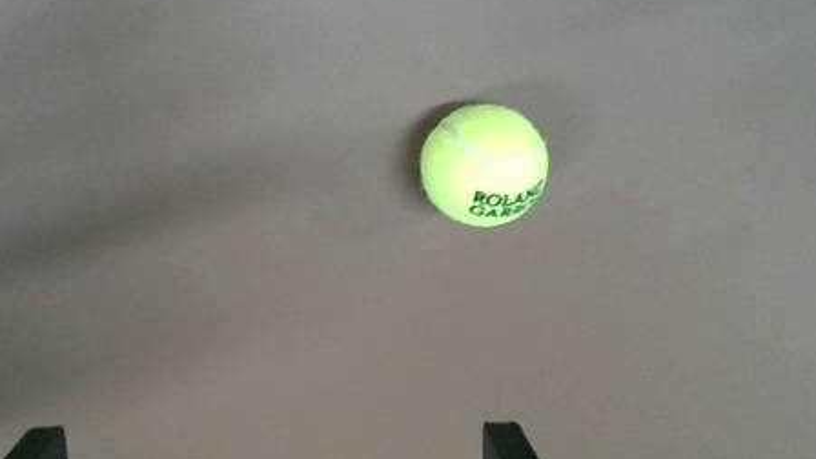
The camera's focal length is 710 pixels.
**Question:** how far is the bright yellow-green tennis ball at pixel <483, 164> off the gripper centerline, left or right? No need to be exact.
**Answer:** Right 94 millimetres.

**Question:** Going 100 millimetres along the direction the fingers point: short of the bright yellow-green tennis ball at pixel <483, 164> still?
**Answer:** Yep.

**Question:** The bright yellow-green tennis ball at pixel <483, 164>: does the gripper go up or down in its camera picture to point straight at it?
**Answer:** Up.

